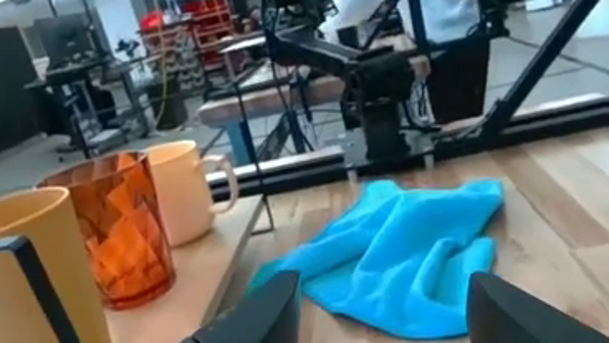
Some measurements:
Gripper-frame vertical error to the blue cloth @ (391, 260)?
Down 0.155 meters.
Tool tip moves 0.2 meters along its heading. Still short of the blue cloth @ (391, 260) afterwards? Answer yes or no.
Yes.
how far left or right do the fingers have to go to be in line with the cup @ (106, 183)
Left 0.193 meters.
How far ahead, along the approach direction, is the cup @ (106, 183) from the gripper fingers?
0.292 meters.
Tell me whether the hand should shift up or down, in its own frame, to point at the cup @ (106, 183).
Down.
